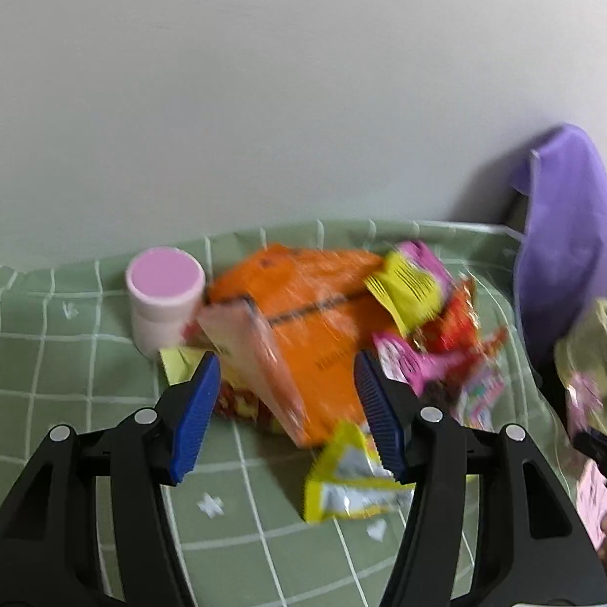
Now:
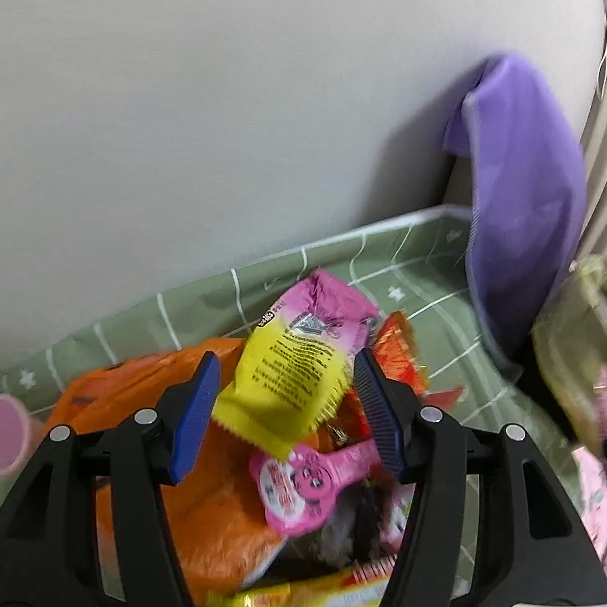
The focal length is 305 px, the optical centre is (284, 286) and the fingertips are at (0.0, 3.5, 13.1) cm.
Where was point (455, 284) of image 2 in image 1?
[504, 291]
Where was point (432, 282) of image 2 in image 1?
[489, 282]
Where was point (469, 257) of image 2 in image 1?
[516, 272]
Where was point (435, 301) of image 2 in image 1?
[490, 292]
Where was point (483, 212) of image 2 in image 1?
[531, 238]
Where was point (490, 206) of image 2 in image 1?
[537, 236]
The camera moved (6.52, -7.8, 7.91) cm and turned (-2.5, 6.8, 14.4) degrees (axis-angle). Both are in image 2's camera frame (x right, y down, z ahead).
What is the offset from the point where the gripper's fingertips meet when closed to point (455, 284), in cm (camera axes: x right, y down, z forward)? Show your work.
In image 1: (504, 291)
Lens distortion: too large to triangulate
Depth ≈ 27.1 cm
Right of the camera ≈ 17.2 cm
Down from the camera ≈ -0.2 cm
Offset = (right, down, depth) − fingertips = (17.2, -0.2, 27.1) − (0.0, 3.5, 13.1) = (17.2, -3.7, 14.0) cm
Would the fingertips close on that exact spot? no
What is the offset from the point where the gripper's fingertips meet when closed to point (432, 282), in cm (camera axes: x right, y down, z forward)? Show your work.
In image 1: (489, 282)
Lens distortion: too large to triangulate
Depth ≈ 26.4 cm
Right of the camera ≈ 14.1 cm
Down from the camera ≈ -0.3 cm
Offset = (right, down, depth) − fingertips = (14.1, -0.3, 26.4) − (0.0, 3.5, 13.1) = (14.1, -3.8, 13.3) cm
Would the fingertips close on that exact spot? no
